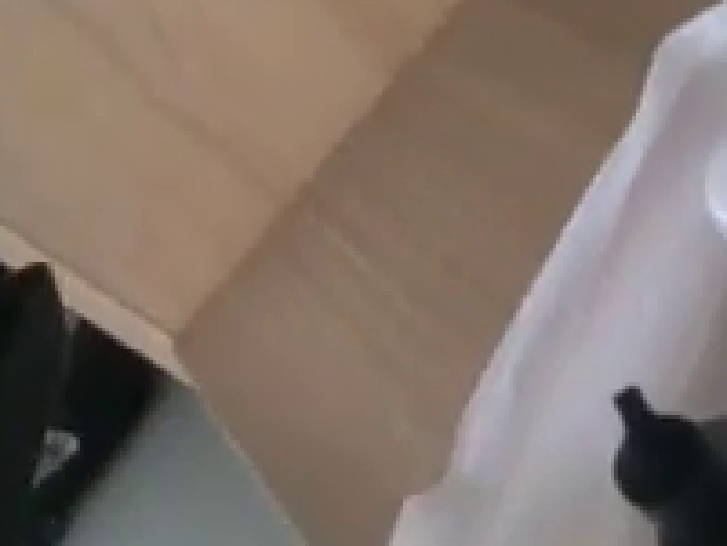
**Question:** how far away is the surface at (x=23, y=103) from the surface at (x=263, y=70)
A rough figure will do.
**Answer:** 142 millimeters

**Question:** What depth does the camera see the surface at (x=452, y=56) at? A rough figure will do.
**Answer:** 755 millimeters

**Question:** i need the depth for the surface at (x=459, y=89)
A rough figure will do.
**Answer:** 735 millimeters

**Question:** Estimate depth: the surface at (x=263, y=70). A rough figure will do.
**Answer:** 731 millimeters

**Question:** Say the depth of the surface at (x=463, y=242). A rough figure will do.
**Answer:** 647 millimeters

**Question:** Find the distance between the surface at (x=23, y=129) and the camera. A rough figure will do.
**Answer:** 684 millimeters

**Question:** How far is the surface at (x=23, y=103) from where the picture was taken? A rough figure will do.
**Answer:** 678 millimeters

**Question:** Estimate the camera's range to the surface at (x=136, y=194). A rough figure will do.
**Answer:** 728 millimeters

